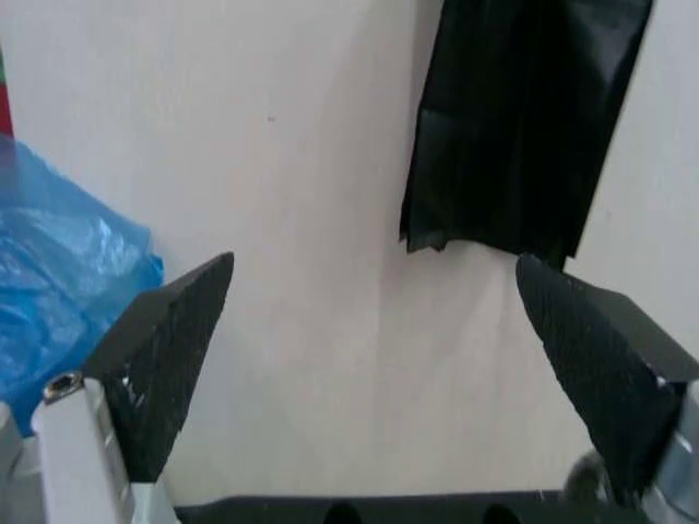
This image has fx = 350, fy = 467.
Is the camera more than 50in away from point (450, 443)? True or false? false
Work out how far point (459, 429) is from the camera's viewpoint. Point (459, 429) is at a depth of 58.6cm.
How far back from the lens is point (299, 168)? Along the camera's viewing axis, point (299, 168) is 44.3cm out.
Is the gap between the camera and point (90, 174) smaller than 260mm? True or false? false
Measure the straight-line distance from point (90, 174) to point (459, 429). A straight line from point (90, 174) to point (459, 429) would be 59.5cm long.
